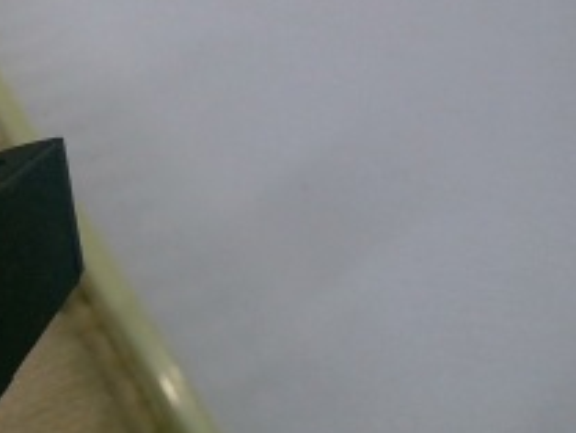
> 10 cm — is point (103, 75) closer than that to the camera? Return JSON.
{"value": false}
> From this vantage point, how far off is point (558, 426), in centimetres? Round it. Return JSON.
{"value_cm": 20}
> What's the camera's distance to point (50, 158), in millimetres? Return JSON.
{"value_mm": 87}
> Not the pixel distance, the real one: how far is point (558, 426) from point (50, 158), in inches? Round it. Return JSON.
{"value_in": 7}
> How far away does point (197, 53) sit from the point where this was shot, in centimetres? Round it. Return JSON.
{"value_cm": 26}
